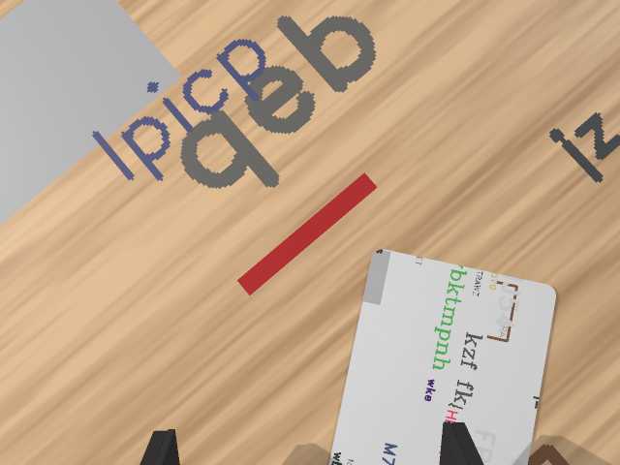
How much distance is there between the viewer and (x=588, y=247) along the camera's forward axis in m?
0.137

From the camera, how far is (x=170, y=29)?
147 mm

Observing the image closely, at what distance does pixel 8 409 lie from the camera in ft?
0.448

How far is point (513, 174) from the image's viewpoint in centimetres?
13.9

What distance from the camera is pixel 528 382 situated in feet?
0.435

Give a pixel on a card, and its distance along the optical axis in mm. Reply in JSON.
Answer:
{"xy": [443, 363], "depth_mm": 134}

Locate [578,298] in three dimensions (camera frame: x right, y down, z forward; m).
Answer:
(0.078, 0.019, 0.135)

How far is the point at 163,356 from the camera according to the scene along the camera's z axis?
0.449 feet

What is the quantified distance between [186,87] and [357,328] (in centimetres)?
9.0

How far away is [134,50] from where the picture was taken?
0.480ft

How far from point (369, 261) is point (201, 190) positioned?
5.5 cm

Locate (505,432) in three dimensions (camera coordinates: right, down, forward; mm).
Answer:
(55, 56, 132)

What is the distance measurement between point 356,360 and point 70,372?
8.4cm

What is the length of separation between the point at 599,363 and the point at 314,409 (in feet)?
0.270

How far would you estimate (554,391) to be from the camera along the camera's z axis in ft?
0.437
